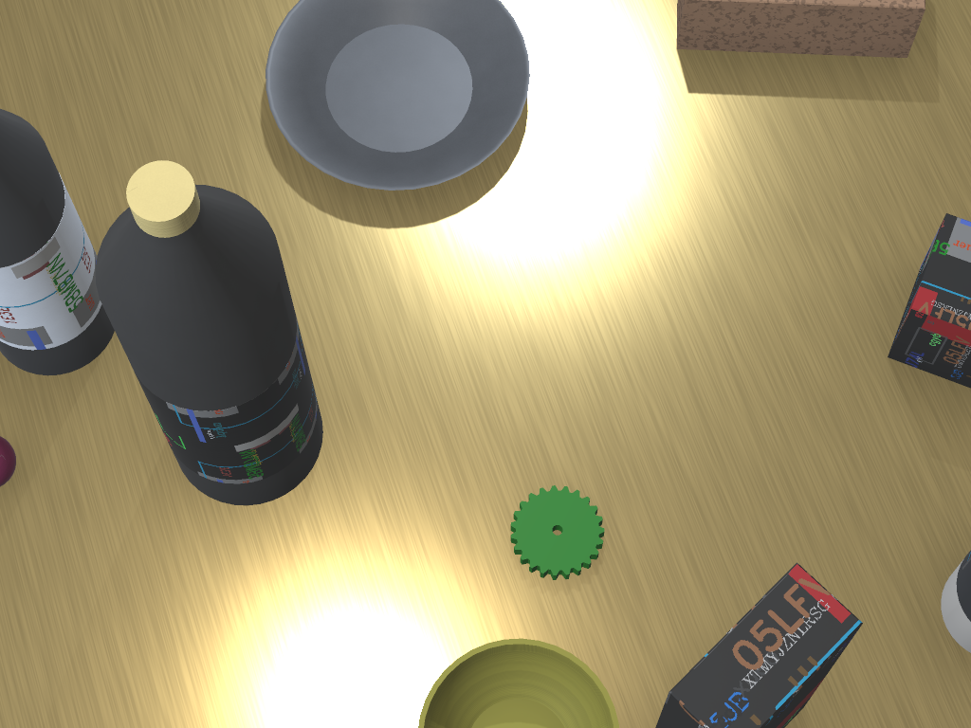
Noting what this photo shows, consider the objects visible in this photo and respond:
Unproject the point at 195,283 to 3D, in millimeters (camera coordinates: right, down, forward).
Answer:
(-131, -36, 865)

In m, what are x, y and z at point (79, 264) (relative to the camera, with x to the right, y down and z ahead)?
(-0.224, -0.055, 1.053)

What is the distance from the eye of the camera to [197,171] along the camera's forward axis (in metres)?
1.19

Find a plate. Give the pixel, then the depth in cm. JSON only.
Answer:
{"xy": [397, 87], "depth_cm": 120.3}

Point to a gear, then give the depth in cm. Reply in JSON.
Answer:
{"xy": [550, 545], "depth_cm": 108.3}

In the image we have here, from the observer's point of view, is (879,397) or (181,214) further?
(879,397)

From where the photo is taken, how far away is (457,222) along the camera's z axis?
46.12 inches

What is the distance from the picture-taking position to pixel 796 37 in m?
1.20

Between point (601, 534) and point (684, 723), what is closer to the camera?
point (684, 723)

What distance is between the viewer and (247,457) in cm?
103.0

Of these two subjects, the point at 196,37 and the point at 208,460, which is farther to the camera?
the point at 196,37

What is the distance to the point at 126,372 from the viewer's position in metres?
1.14

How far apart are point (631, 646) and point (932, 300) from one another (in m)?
0.26

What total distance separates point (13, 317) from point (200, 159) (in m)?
0.19

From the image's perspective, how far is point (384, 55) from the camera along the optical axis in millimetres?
1212

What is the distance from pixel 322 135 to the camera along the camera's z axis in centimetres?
118.3

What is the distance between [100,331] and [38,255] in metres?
0.13

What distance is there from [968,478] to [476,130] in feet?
1.19

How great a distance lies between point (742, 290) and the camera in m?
1.15
